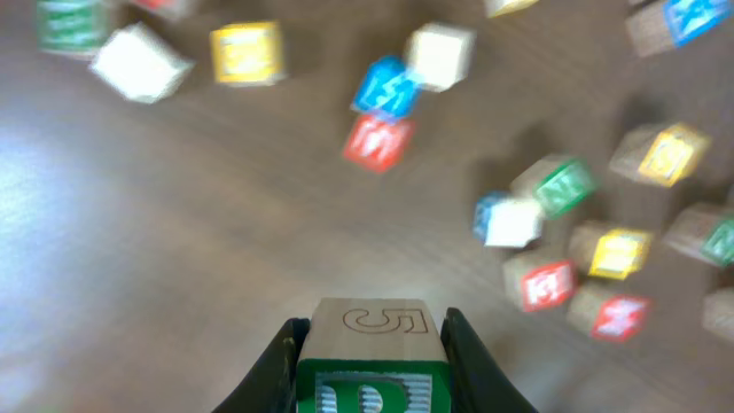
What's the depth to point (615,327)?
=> Roughly 28.5 centimetres
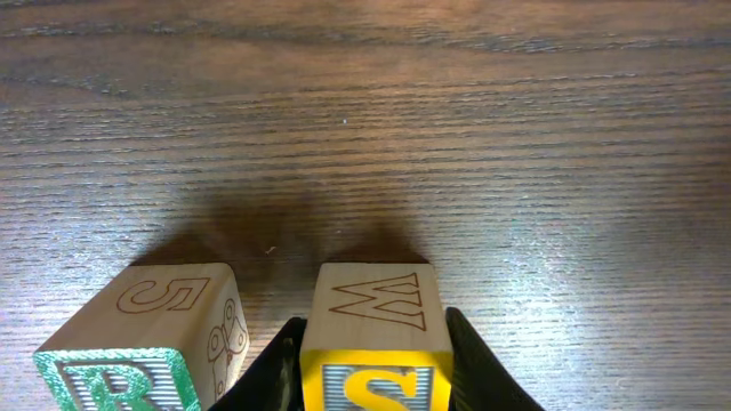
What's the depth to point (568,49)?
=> Roughly 7.9 centimetres
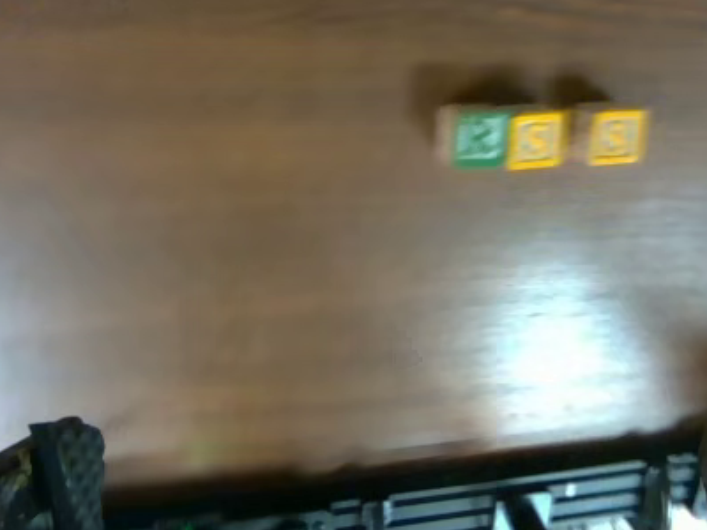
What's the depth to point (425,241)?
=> Roughly 36.0 centimetres
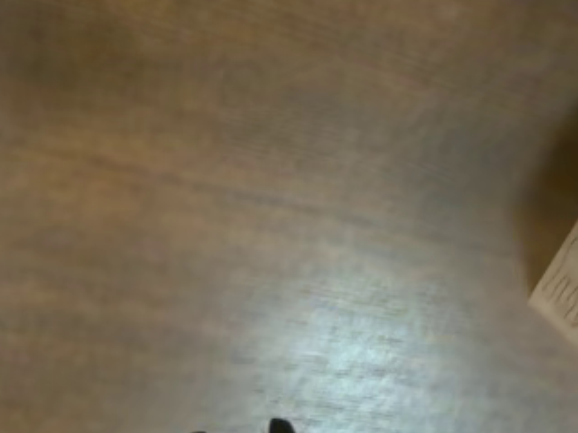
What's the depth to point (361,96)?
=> Roughly 12.8 centimetres
